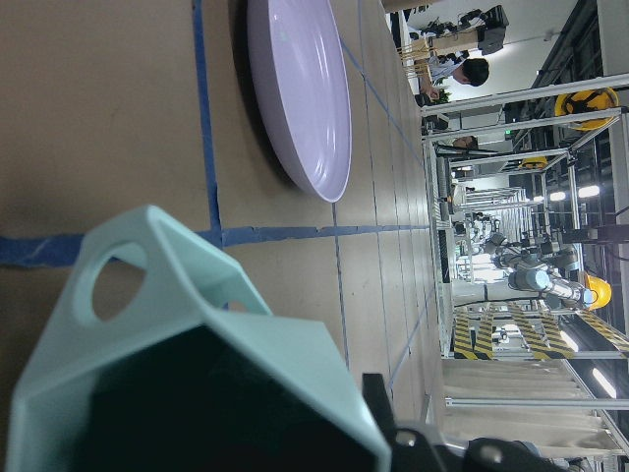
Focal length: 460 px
Query: Which is the far one, point (344, 285) or the cup near (198, 325)?
A: the cup near (198, 325)
B: point (344, 285)
Result: B
Query: How far away does the plate near (306, 98) sit from the point where this was shot?
A: 19.5 centimeters
B: 9.4 centimeters
C: 4.5 centimeters
D: 40.6 centimeters
Result: D
Query: what is distance of point (178, 329) to the camera
A: 9.2 centimeters
B: 15.6 centimeters
Result: A
Query: Guess how far point (2, 403) is from the lens.
A: 12.8 centimeters
B: 23.7 centimeters
C: 82.3 centimeters
D: 44.2 centimeters
Result: A
Query: How far is point (377, 322) from me, looking through this camera?
A: 121.8 centimeters
B: 35.0 centimeters
C: 18.8 centimeters
D: 65.3 centimeters
Result: D
Query: point (68, 96) further from lens than point (258, 427)
A: Yes
B: No
Result: A
